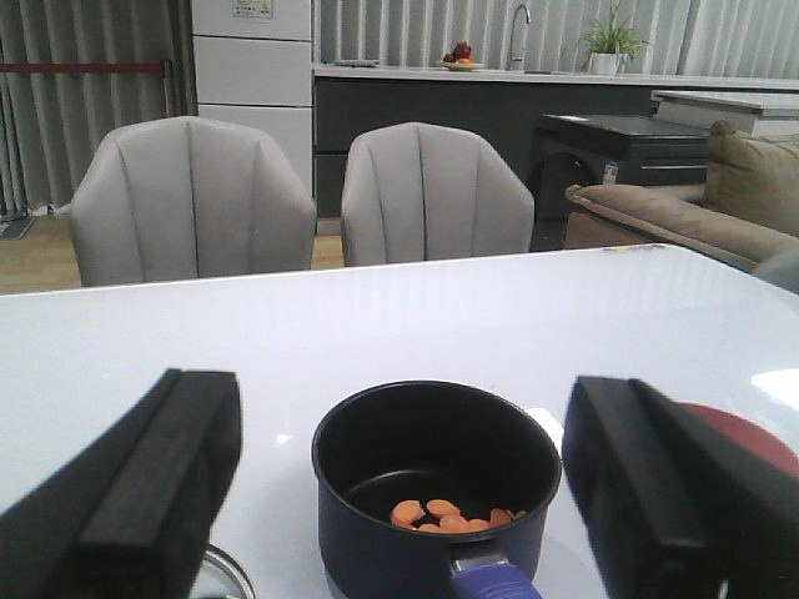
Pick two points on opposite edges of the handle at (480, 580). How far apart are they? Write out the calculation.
Actual size ≈ 4.2 cm
Endpoints: (451, 580), (528, 580)
Size in pixels = 528 − 451 = 77 px
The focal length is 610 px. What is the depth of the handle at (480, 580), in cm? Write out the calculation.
Depth = focal length × actual size ÷ size in pixels = 610 × 4.2 ÷ 77 = 33.3 cm
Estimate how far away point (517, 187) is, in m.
1.418
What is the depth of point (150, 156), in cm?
125.5
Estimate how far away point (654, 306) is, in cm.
89.5
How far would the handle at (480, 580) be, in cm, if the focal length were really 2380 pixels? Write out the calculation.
Depth = focal length × actual size ÷ size in pixels = 2380 × 4.2 ÷ 77 = 129.8 cm
